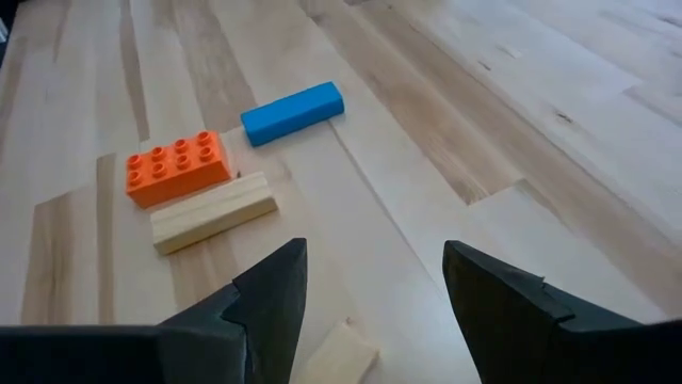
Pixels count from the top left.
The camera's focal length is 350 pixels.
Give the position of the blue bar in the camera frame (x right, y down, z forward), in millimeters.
-27, -65, 256
